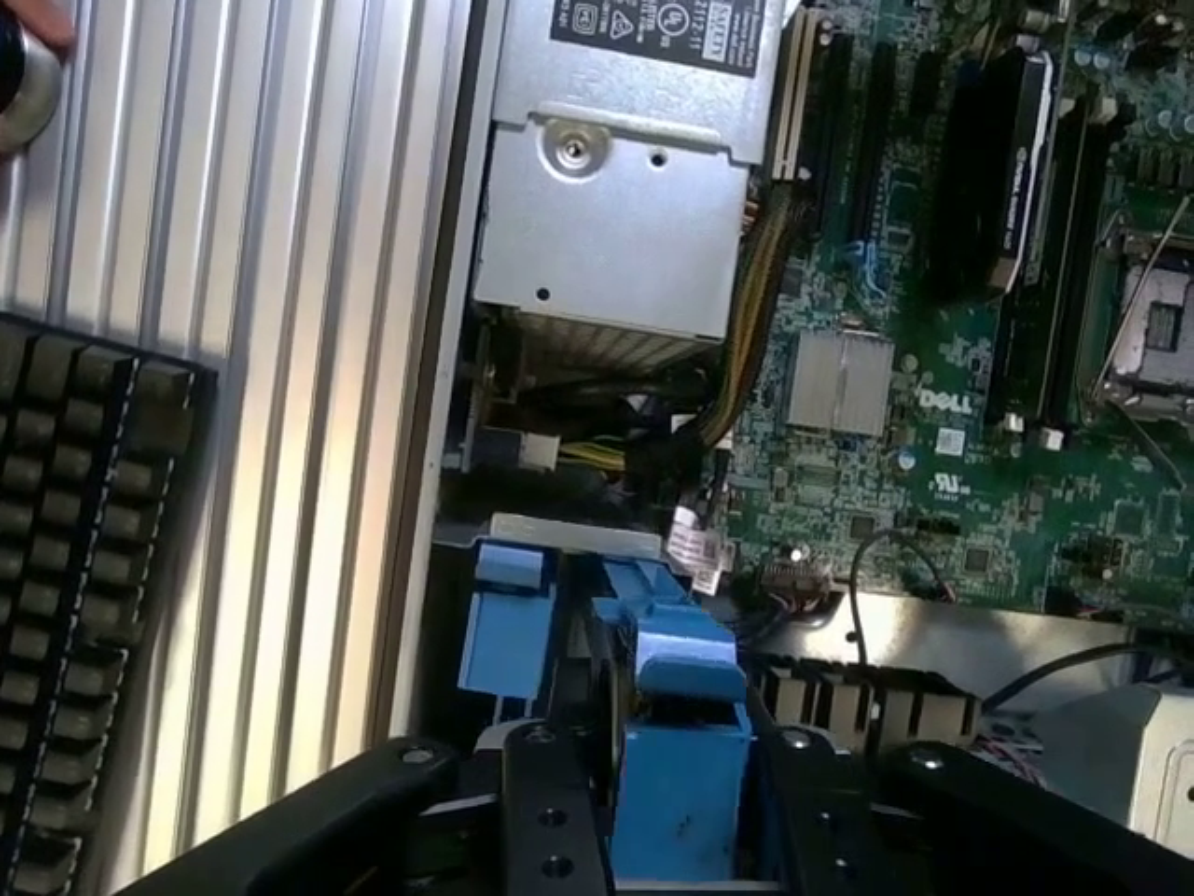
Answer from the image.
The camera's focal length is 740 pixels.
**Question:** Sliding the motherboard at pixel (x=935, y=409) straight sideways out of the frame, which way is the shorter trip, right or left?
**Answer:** right

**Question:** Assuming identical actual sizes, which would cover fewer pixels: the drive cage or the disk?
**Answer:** the drive cage

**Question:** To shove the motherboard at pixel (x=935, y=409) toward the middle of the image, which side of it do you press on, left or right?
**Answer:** right

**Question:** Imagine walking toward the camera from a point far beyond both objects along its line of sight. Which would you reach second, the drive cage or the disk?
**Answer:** the disk

